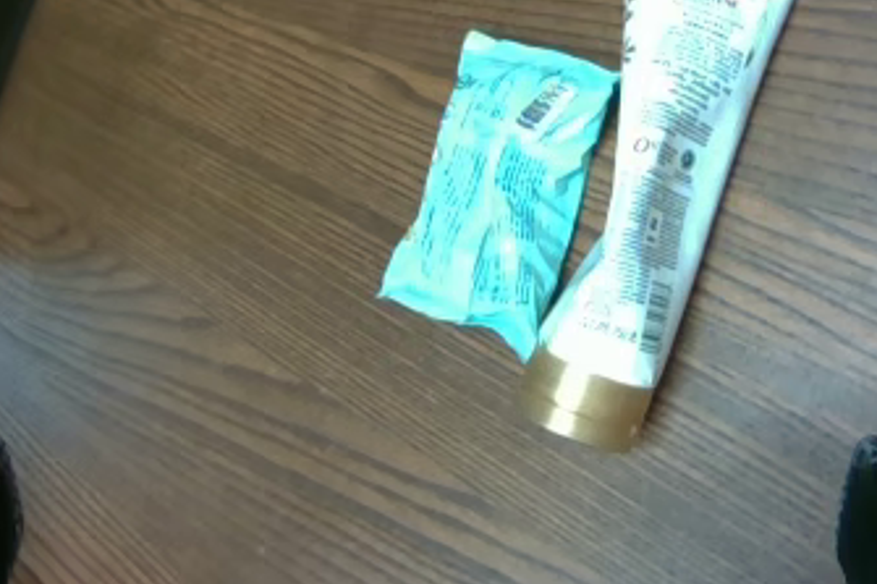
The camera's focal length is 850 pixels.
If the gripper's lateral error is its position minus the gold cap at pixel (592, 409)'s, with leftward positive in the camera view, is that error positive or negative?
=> Positive
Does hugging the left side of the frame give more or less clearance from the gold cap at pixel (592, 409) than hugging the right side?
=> More
